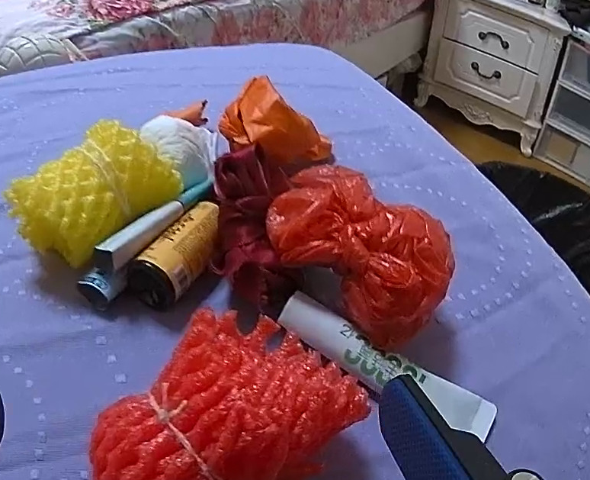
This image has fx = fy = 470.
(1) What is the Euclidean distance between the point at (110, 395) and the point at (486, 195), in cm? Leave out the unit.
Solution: 23.8
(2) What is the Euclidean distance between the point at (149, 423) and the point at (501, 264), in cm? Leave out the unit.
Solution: 19.6
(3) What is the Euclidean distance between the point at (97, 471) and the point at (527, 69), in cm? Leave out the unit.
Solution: 185.5
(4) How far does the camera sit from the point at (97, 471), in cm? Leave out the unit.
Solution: 10.4
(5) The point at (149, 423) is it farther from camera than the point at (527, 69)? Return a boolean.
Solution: False
